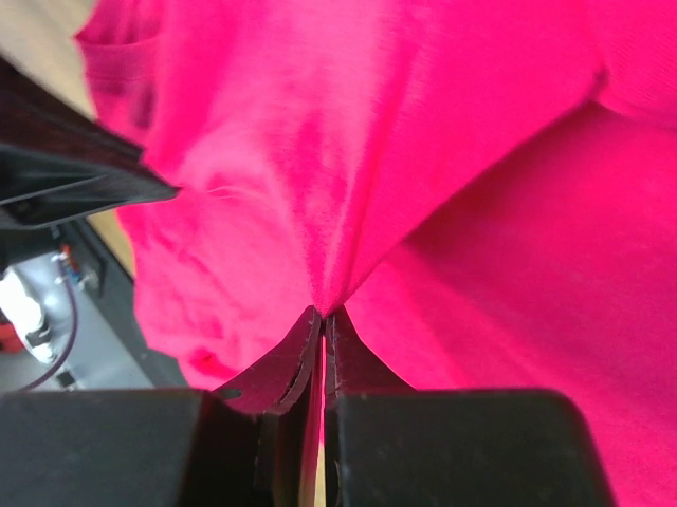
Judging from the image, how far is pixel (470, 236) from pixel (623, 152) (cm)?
5.4cm.
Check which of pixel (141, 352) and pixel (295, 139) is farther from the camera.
Pixel (141, 352).
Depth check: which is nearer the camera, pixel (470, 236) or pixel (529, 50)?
Pixel (529, 50).
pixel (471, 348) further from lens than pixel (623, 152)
Yes.
